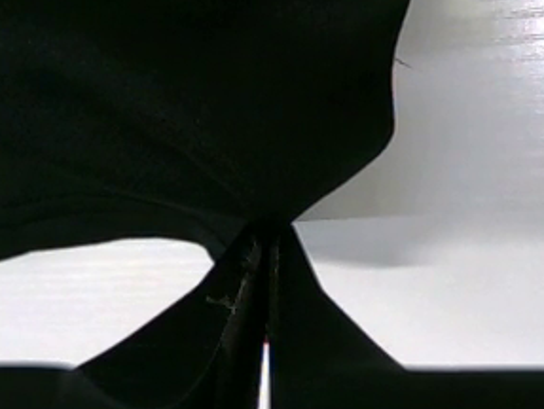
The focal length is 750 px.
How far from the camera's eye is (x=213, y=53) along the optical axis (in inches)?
5.98

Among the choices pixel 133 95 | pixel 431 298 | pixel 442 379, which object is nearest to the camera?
pixel 442 379

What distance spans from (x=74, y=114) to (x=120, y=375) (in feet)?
0.319

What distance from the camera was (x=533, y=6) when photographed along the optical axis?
0.154m

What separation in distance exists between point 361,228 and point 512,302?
0.165 feet

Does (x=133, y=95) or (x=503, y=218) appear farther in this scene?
(x=503, y=218)

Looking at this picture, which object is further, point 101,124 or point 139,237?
point 139,237

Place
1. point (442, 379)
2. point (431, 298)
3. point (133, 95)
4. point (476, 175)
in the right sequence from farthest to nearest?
point (431, 298), point (476, 175), point (133, 95), point (442, 379)

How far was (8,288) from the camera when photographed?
22.3 centimetres

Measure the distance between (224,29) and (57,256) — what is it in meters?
0.095

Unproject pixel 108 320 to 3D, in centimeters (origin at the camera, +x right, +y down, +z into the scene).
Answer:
(-4.9, 3.5, 22.8)

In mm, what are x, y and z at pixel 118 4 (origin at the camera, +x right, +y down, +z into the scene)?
(-31, -41, 150)

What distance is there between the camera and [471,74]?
6.54 inches

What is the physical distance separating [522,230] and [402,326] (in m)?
0.047

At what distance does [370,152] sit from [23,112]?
0.078 metres

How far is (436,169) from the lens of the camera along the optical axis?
0.183m

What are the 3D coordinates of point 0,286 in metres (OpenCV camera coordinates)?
(-0.079, 0.024, 0.223)

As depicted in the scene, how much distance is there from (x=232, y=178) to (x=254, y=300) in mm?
58

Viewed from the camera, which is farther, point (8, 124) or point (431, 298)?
point (431, 298)

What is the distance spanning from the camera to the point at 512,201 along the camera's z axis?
187 millimetres

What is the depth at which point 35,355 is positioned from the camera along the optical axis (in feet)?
0.793

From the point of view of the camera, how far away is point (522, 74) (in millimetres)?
165

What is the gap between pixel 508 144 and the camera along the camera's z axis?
177 mm
